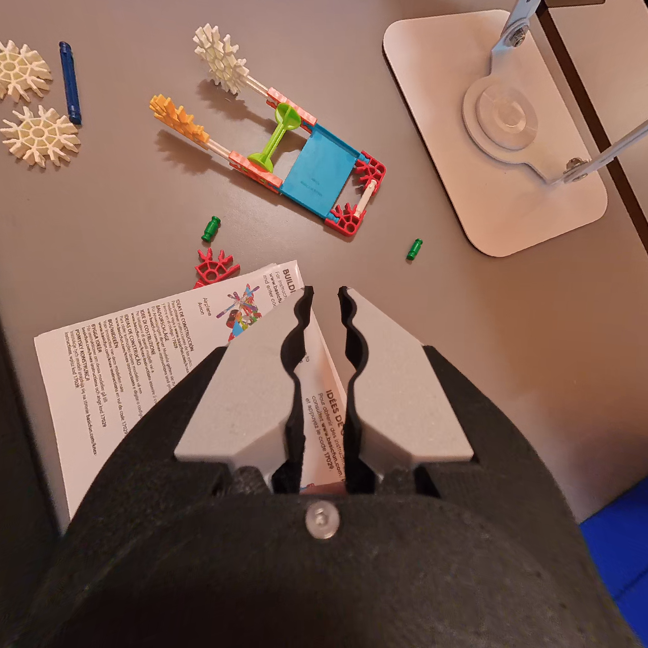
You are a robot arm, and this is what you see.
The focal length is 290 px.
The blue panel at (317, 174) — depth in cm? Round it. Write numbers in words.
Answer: Twenty-one centimetres.
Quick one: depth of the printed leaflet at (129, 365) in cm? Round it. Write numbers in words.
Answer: Sixteen centimetres.
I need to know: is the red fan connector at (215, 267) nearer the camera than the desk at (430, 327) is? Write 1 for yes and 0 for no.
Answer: 1
